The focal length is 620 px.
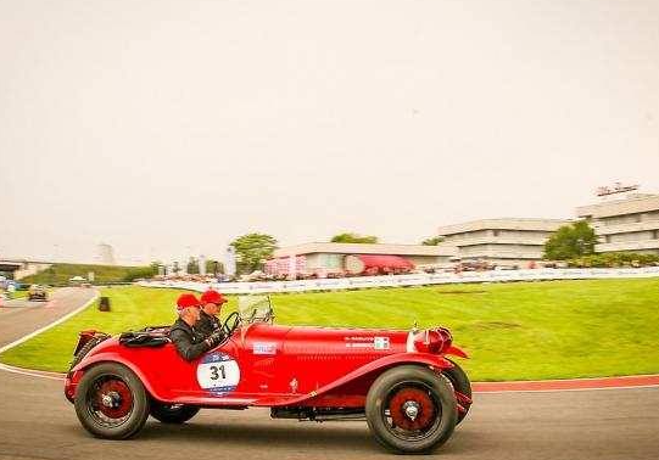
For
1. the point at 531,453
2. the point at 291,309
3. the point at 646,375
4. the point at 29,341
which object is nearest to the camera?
the point at 531,453

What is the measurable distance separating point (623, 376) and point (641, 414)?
422cm

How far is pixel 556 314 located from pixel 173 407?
1716cm

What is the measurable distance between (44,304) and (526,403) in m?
33.7

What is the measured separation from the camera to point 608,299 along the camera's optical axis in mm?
24519

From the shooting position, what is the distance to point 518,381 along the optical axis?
36.9ft

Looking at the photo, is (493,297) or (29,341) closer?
(29,341)

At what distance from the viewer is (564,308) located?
2294 cm

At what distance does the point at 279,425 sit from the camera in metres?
7.40

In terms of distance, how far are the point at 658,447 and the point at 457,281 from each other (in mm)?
31338

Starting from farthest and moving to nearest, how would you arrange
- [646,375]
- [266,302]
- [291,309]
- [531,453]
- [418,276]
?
[418,276] > [291,309] > [646,375] > [266,302] > [531,453]

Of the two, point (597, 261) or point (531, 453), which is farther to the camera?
point (597, 261)

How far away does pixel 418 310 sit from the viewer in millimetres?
23495

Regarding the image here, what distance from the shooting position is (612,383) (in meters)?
10.7

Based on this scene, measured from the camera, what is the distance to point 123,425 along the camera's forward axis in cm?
633

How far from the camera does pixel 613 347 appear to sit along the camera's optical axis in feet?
52.1

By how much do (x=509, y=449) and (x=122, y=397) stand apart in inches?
154

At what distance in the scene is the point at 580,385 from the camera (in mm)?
10572

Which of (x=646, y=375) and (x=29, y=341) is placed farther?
(x=29, y=341)

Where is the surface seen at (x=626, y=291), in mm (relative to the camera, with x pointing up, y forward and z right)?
(-2640, 26694, 12737)

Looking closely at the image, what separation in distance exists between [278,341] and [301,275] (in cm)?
3407

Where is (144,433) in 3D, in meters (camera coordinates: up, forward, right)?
(-2.18, 6.69, -1.98)

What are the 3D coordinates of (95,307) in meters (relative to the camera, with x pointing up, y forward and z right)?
(-3.94, 31.86, -11.88)
